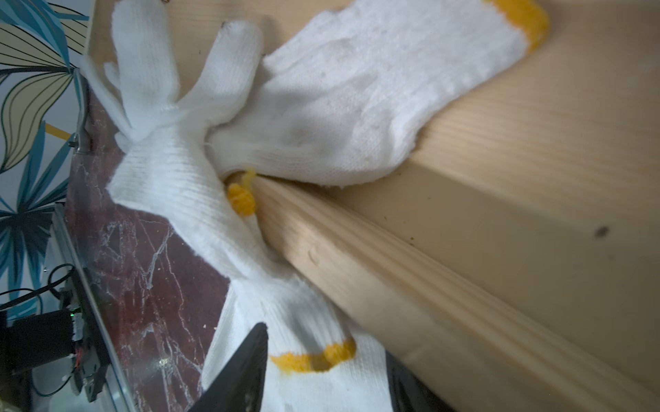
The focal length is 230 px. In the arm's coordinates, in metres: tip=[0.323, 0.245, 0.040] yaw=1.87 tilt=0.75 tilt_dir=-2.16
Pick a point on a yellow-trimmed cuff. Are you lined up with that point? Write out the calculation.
Yellow-trimmed cuff: pixel (314, 359)
Spot straight below the gripper: (325, 335)
Offset right in the picture ≈ -0.005 m
Offset up in the picture ≈ -0.009 m
Picture right, in the arm's axes = (cos(yaw), sin(yaw)) = (cos(1.87), sin(1.87)) = (-0.295, 0.956)
Picture up, in the arm's axes = (-sin(yaw), cos(yaw)) = (-0.956, -0.295)
Move = offset right × picture right + offset up × picture up = -0.005 × (-0.295, 0.956) + (-0.009) × (-0.956, -0.295) = (0.010, -0.002) m
Target = tip + move = (0.323, 0.245) + (0.010, -0.002) = (0.333, 0.243) m
Length of the move = √(0.010² + (-0.002)²) = 0.010 m
Lined up (within 0.02 m)? 0.010 < 0.02, so yes
